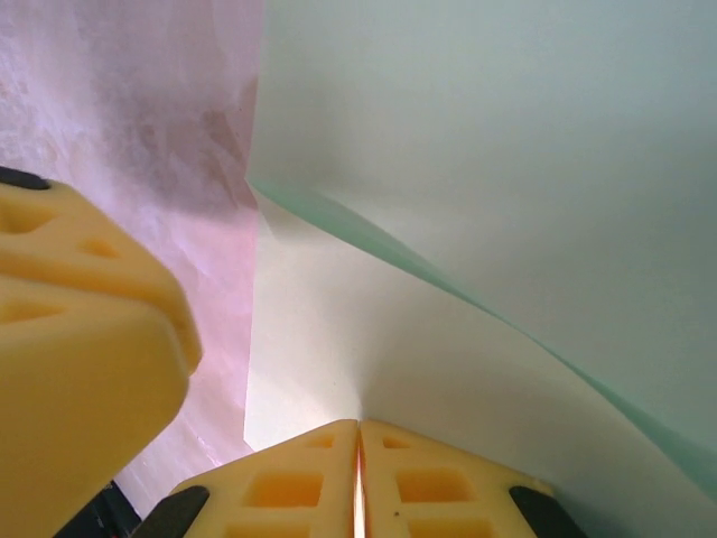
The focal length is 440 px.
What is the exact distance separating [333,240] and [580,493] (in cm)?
5.5

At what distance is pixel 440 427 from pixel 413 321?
0.79 inches

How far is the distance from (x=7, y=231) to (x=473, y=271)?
0.213 feet

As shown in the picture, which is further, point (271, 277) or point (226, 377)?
point (226, 377)

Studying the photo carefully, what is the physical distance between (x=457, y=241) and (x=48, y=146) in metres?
0.190

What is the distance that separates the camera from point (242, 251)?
102mm

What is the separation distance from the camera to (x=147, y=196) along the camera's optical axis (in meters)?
0.129

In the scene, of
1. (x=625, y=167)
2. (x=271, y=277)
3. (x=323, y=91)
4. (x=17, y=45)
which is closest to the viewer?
(x=625, y=167)

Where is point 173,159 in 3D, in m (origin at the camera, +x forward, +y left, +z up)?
(0.111, 0.047, 0.029)

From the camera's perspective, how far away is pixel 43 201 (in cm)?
6.6

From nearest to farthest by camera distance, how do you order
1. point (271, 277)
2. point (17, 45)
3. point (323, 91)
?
point (323, 91) → point (271, 277) → point (17, 45)

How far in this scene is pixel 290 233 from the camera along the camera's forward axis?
0.290 feet

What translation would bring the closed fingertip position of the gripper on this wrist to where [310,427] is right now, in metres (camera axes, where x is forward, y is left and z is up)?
(0.014, 0.012, -0.002)

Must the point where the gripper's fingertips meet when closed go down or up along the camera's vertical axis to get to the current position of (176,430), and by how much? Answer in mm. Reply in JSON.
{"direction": "down", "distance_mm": 31}

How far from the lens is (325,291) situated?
87mm

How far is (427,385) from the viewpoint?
2.99 inches

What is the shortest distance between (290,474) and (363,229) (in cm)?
4.1

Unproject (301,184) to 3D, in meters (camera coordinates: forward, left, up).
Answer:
(0.082, 0.011, 0.017)

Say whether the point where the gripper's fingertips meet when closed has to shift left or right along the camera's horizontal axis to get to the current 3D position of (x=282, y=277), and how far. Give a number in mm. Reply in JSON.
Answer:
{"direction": "left", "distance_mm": 17}

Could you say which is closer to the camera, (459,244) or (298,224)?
(459,244)

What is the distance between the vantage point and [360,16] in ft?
0.204

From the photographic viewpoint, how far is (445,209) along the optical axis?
0.063 metres

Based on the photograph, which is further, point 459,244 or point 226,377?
point 226,377

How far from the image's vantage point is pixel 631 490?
57 millimetres

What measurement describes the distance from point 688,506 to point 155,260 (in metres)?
0.076

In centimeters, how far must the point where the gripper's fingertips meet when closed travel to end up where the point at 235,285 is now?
4.8

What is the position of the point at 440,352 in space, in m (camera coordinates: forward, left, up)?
(0.072, -0.013, -0.013)
